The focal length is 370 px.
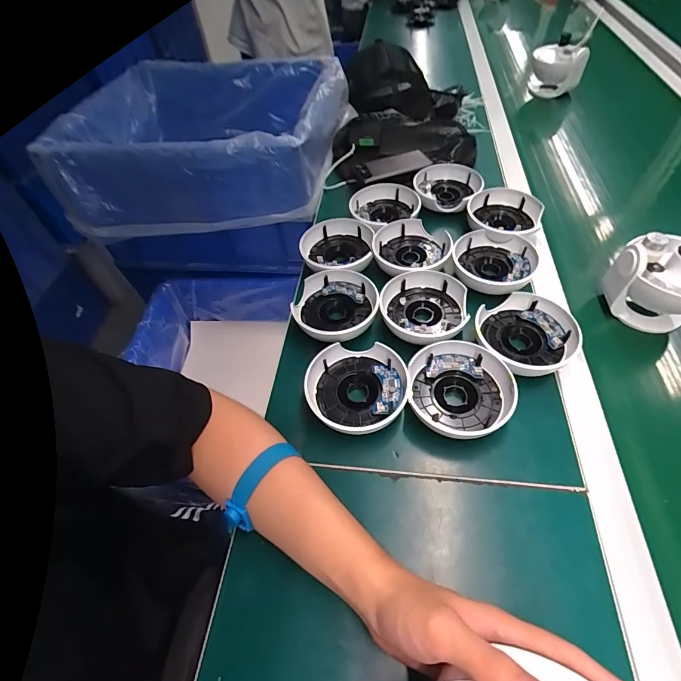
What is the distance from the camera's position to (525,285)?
514mm

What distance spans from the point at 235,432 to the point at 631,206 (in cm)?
133.3

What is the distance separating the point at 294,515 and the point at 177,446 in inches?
4.72

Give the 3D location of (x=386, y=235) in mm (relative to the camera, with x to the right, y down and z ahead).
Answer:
(74, -170, 599)

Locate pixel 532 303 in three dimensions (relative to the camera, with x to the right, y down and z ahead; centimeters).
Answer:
(25.0, -4.9, 48.5)

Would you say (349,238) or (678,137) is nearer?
(349,238)

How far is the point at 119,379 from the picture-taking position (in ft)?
1.022

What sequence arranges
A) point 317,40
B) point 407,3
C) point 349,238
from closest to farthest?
1. point 349,238
2. point 317,40
3. point 407,3

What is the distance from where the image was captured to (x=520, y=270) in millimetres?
528

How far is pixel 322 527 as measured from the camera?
0.308m

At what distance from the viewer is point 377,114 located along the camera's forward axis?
0.920 meters

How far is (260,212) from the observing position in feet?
2.241

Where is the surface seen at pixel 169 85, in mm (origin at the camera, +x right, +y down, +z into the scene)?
(-371, -553, 806)

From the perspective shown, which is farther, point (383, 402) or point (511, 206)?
point (511, 206)

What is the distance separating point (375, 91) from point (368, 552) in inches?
40.45

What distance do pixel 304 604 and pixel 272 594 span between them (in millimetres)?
31

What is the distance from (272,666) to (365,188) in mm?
653

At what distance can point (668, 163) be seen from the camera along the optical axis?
1.014m

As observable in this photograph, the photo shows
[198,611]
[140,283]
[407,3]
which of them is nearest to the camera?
[198,611]

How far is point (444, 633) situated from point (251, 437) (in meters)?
0.231

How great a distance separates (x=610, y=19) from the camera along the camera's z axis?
4.175 ft

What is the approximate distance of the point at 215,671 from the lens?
0.311 m

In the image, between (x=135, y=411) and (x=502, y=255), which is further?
(x=502, y=255)
